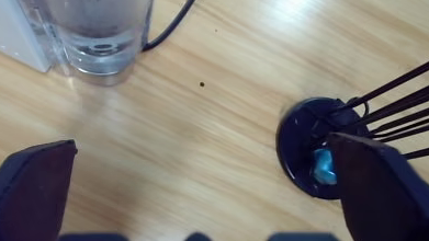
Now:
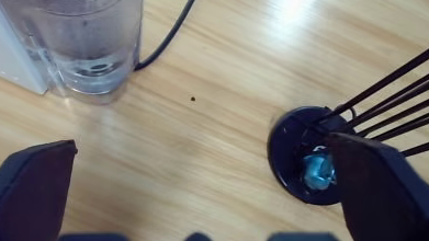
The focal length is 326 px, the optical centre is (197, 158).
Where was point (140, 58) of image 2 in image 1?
[149, 38]
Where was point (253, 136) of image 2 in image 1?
[263, 126]
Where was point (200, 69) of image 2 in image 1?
[210, 53]
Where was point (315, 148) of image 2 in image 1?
[324, 142]
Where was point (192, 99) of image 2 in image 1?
[201, 84]
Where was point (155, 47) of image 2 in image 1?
[164, 27]
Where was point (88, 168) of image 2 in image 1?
[90, 151]
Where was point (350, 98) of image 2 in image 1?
[366, 92]
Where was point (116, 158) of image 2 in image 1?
[121, 142]
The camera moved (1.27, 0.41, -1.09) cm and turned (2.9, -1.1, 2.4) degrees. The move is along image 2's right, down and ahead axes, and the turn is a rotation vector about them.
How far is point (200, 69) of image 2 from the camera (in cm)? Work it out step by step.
Match in image 1: (210, 53)
Lens distortion: small
Without the rotation = (210, 53) rotated by (-2.9, 1.1, -2.4) degrees = (212, 70)
Parallax in x = 212 - 200 = 12 px
Pixels from centre = 212 - 197 = 15 px
Depth = (focal length × move right - pixels from centre × move ahead) / parallax = (326 × 1.27 - 15 × (-1.09)) / 12 = (414.02 - (-16.35)) / 12 = 430.37 / 12 = 35.9 cm
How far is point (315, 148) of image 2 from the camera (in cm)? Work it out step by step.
Match in image 1: (324, 142)
Lens distortion: small
Without the rotation = (324, 142) rotated by (-2.9, 1.1, -2.4) degrees = (331, 153)
Parallax in x = 331 - 315 = 16 px
Pixels from centre = 331 - 197 = 134 px
Depth = (focal length × move right - pixels from centre × move ahead) / parallax = (326 × 1.27 - 134 × (-1.09)) / 16 = (414.02 - (-146.06)) / 16 = 560.08 / 16 = 35.0 cm
